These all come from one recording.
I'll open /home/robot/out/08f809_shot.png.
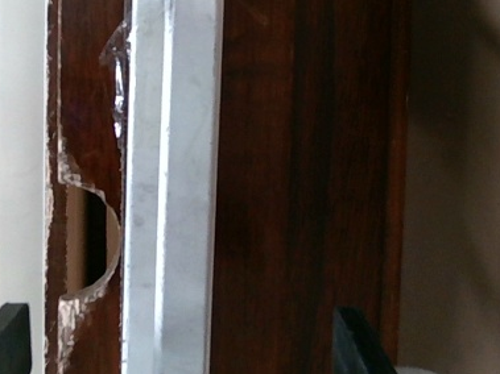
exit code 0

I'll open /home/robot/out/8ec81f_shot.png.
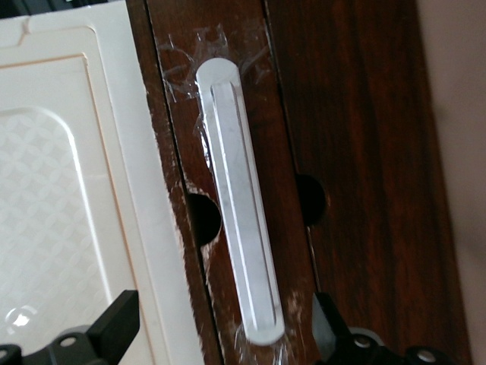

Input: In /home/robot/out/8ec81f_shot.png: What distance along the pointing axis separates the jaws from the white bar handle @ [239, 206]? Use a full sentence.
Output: Only counting the approach direction, the white bar handle @ [239, 206] is forward of the fingertip plane by 4.4 cm.
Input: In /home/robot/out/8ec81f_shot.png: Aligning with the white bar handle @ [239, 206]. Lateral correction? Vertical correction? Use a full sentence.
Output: In the wrist camera view, aligning the jaws with the white bar handle @ [239, 206] takes a move of 0.9 cm to the right and 3.2 cm up.
